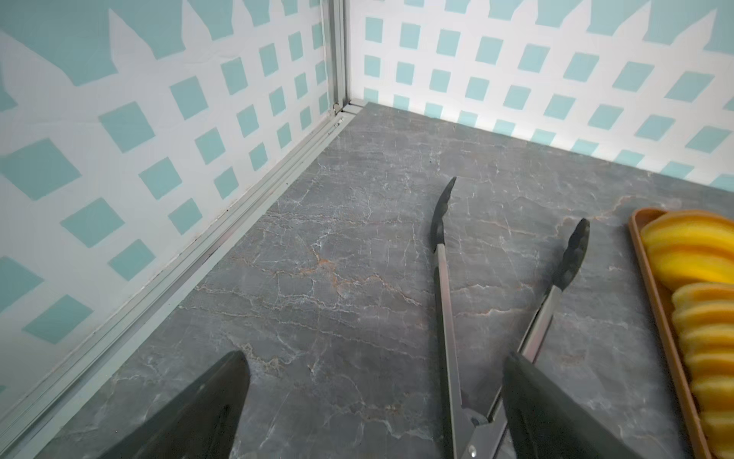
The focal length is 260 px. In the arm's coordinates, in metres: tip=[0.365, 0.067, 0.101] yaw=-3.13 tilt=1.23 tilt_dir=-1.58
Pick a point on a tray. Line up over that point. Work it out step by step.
Tray: pixel (674, 359)
Where the gripper would land: (361, 418)
Gap right in the picture ≈ 0.217 m
Gap up in the picture ≈ 0.028 m
Picture right, in the arm's axes = (cos(yaw), sin(yaw)) = (cos(-3.13), sin(-3.13)) = (-1.000, -0.012)
Picture up, in the arm's axes = (-sin(yaw), cos(yaw)) = (0.012, -1.000)
Move = gap right · picture right + gap up · picture up = 0.217 · (-1.000, -0.012) + 0.028 · (0.012, -1.000) = (-0.217, -0.031) m
Goal = tip + move = (0.365, 0.067) + (-0.217, -0.031) = (0.148, 0.036) m
Length of the move = √((-0.217)² + (-0.031)²) = 0.219 m
Lined up before the move (within 0.02 m)? 0.219 ≥ 0.02, so no
